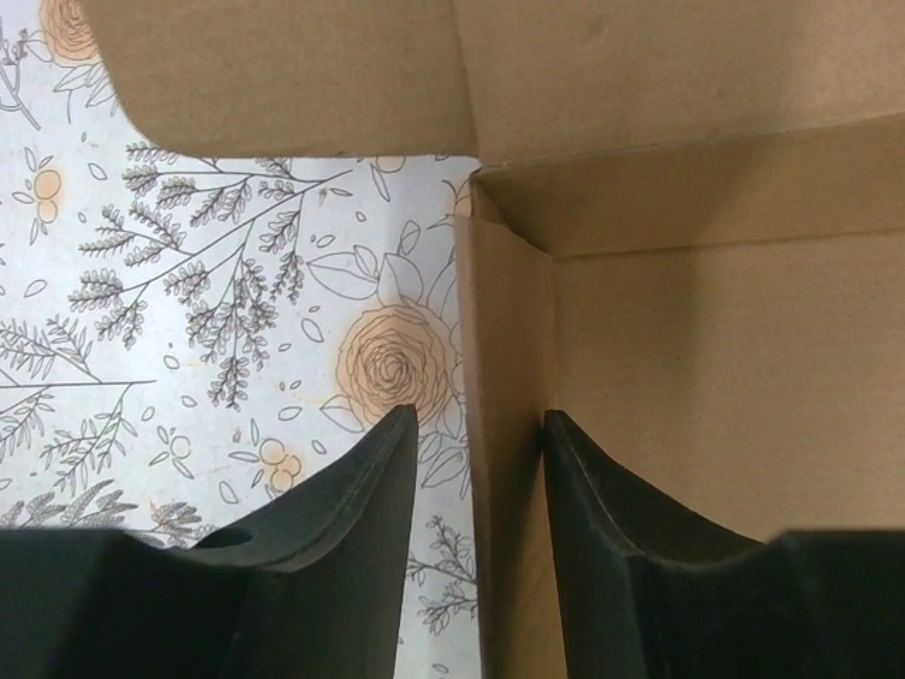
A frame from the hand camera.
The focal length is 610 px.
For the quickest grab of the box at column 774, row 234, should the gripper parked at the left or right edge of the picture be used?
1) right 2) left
1
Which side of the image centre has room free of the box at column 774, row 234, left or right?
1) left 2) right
1
